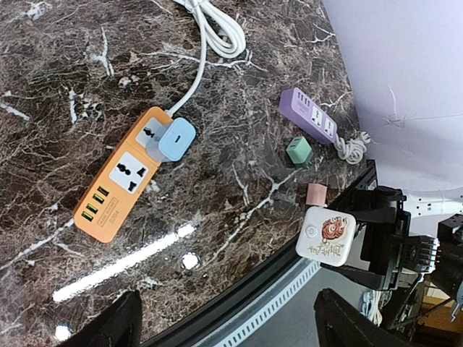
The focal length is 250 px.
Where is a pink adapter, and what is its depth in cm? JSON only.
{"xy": [316, 194], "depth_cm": 46.0}
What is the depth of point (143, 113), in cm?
28.8
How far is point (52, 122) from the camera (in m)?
0.22
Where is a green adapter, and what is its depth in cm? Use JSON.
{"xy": [298, 152], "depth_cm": 42.4}
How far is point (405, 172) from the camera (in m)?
0.64
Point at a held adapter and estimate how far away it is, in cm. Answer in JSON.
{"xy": [325, 237], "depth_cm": 24.0}
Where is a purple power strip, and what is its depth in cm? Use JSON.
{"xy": [309, 116], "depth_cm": 43.6}
